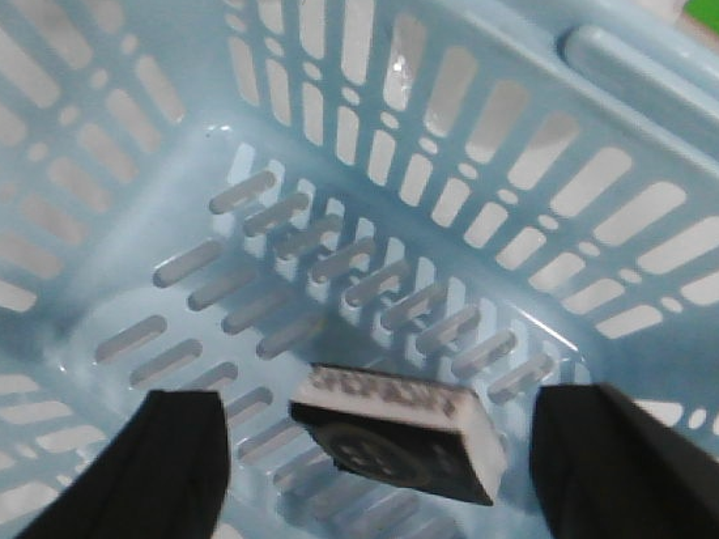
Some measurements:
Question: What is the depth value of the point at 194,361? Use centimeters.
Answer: Approx. 32.4 centimeters

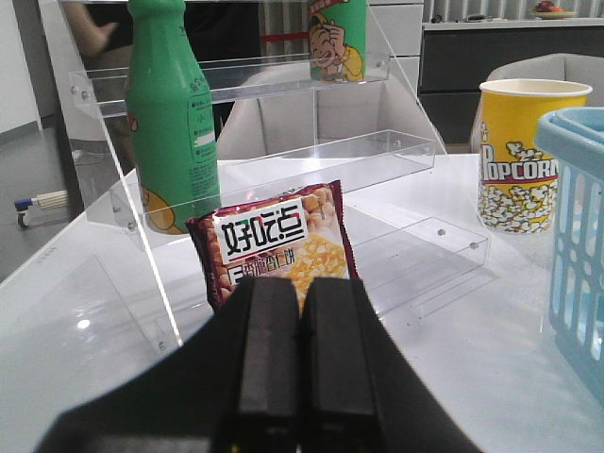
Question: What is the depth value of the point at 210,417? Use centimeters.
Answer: Approx. 6.5 centimeters

